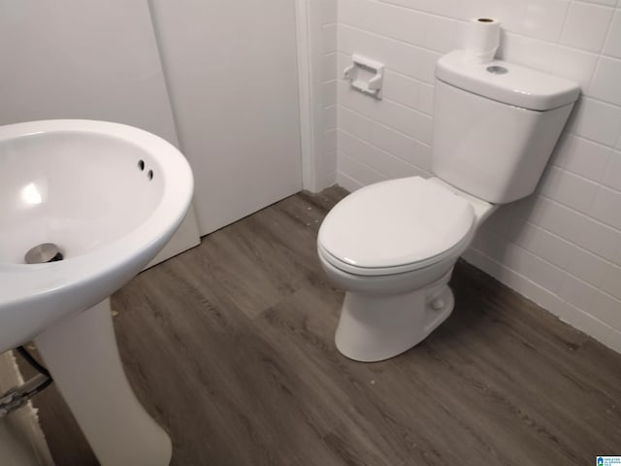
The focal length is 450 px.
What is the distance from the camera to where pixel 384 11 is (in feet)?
5.03

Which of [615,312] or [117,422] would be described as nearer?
[117,422]

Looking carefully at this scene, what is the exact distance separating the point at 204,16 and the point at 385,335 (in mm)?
1162

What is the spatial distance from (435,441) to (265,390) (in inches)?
19.0

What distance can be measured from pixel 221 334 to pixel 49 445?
0.54 m

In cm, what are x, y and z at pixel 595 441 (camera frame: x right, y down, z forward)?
(74, 54, 117)

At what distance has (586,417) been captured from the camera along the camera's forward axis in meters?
1.22

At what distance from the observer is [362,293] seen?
1188 mm

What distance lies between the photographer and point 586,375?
132cm

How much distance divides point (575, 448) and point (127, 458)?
3.62ft

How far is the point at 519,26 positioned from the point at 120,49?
1.13m

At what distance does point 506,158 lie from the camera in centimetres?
121

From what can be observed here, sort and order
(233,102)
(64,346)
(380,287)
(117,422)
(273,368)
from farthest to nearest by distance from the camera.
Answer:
(233,102) → (273,368) → (380,287) → (117,422) → (64,346)

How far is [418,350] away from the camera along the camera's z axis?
140 centimetres

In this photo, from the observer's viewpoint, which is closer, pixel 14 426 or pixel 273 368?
pixel 14 426

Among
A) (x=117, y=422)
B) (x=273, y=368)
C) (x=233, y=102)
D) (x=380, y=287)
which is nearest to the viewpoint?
(x=117, y=422)

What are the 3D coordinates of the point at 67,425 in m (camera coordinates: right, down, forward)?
(-0.67, 0.53, 1.25)

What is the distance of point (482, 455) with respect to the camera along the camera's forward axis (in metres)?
1.15

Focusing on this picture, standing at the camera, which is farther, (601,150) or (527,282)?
(527,282)

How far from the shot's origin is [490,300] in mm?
1558

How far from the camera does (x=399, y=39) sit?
1536 millimetres

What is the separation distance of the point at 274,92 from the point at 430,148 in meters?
0.65

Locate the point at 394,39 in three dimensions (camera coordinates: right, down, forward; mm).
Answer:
(289, -666, 1552)
